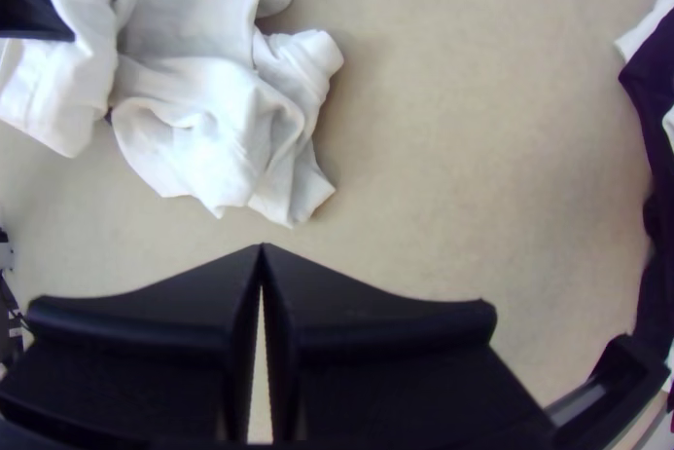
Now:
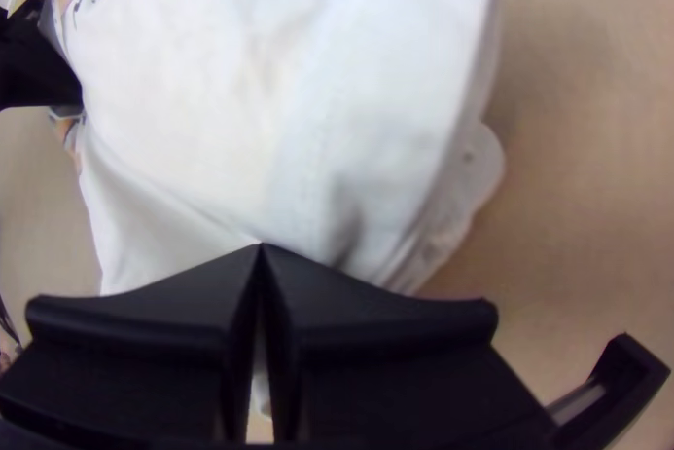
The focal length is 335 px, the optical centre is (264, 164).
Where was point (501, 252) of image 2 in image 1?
[391, 111]
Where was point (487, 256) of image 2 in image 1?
[384, 114]
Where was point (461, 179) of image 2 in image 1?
[360, 81]
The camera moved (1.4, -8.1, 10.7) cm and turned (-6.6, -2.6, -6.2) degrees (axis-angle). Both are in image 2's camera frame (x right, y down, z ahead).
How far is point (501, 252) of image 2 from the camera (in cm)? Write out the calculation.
Match in image 1: (391, 111)
Lens distortion: too large to triangulate
Estimated depth ≈ 9.5 cm
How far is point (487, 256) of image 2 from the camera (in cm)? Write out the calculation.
Match in image 1: (384, 114)
Lens distortion: too large to triangulate
Estimated depth ≈ 9.8 cm
